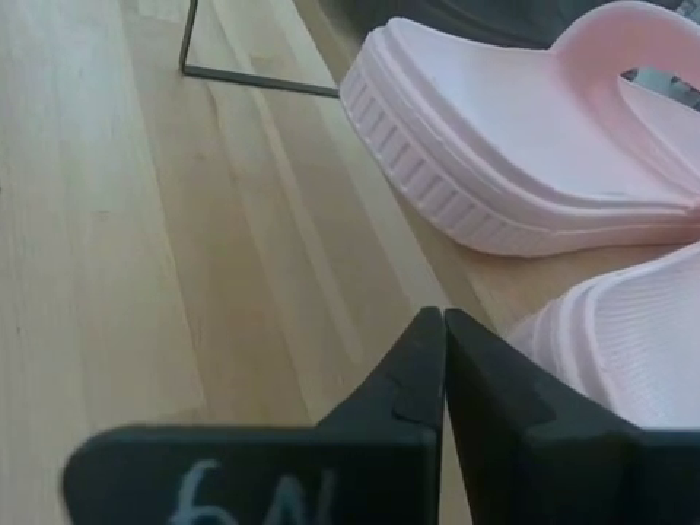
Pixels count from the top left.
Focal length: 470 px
<question>Is the surface at (x=499, y=403) at a shallower depth than the surface at (x=25, y=188)?
[A] Yes
[B] No</question>
<answer>[A]</answer>
<question>Is the surface at (x=34, y=336) at a shallower depth than the surface at (x=201, y=496)?
[A] Yes
[B] No</question>
<answer>[B]</answer>
<question>Is the surface at (x=69, y=219) at a shallower depth than the surface at (x=145, y=79)?
[A] Yes
[B] No</question>
<answer>[A]</answer>
<question>what is distance of the surface at (x=123, y=382) to the camera
[A] 11.5cm
[B] 22.2cm</question>
<answer>[B]</answer>
<question>What is the Euclidean distance between the surface at (x=25, y=188) and the surface at (x=201, y=496)?
[A] 27.6cm
[B] 51.1cm
[C] 14.9cm
[D] 94.4cm</question>
<answer>[A]</answer>
<question>What's the 3D distance the surface at (x=123, y=382) to the surface at (x=69, y=219)?
[A] 9.6cm
[B] 37.7cm
[C] 19.0cm</question>
<answer>[A]</answer>
